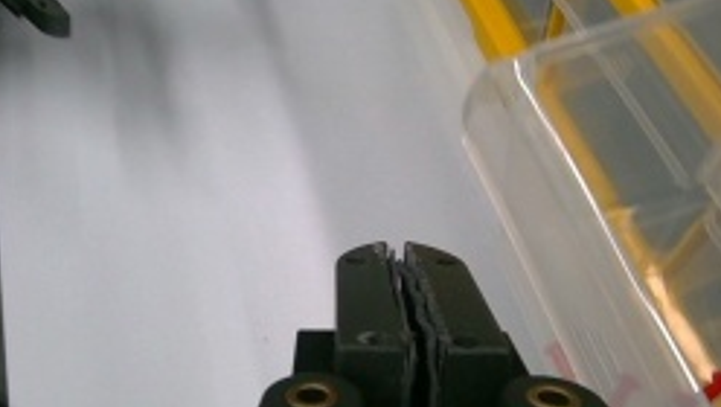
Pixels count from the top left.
I'm wondering how far the spot at [446, 85] is from the spot at [62, 111]. Answer in inches. -> Approximately 9.3 inches.
quick q: the spot at [30, 254] farther from cam than the spot at [609, 4]? Yes or no? -> Yes.
Let me check the distance from the spot at [138, 295] to the spot at [469, 62]. Answer in inches. -> Approximately 9.2 inches.
Find the real distance, not the image one, between the spot at [30, 254] and the spot at [609, 4]. Answer in inches. -> Approximately 12.1 inches.
Tell me which of the spot at [469, 62] and the spot at [138, 295] sits nearer to the lens. -> The spot at [138, 295].
What distance separates the spot at [446, 85] from the camera, in inches? -> Approximately 14.9 inches.
The spot at [114, 143] — depth, in inches? -> Approximately 14.8 inches.
